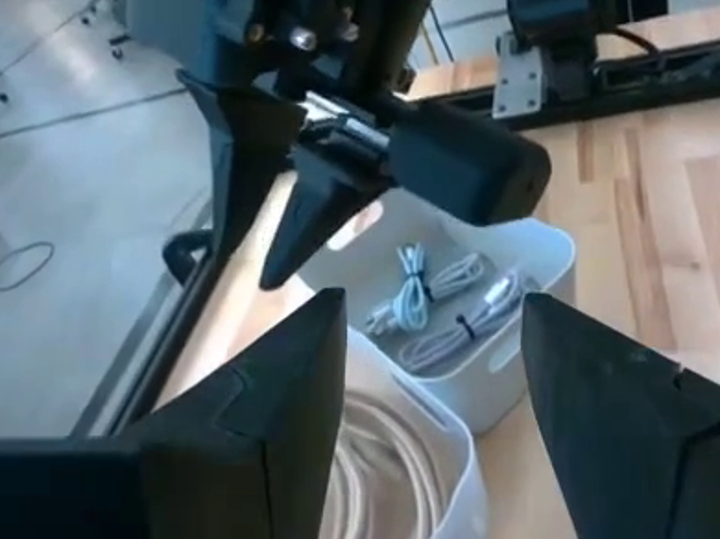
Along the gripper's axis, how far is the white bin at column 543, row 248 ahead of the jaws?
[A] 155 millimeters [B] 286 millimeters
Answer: [B]
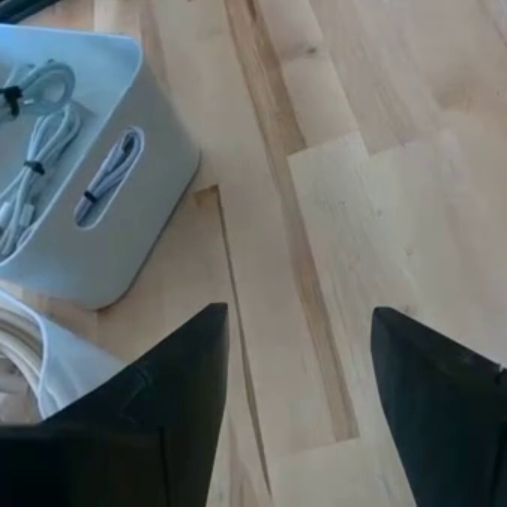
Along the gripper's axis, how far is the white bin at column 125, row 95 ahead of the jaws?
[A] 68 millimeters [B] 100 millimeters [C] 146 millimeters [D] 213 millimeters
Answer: [C]
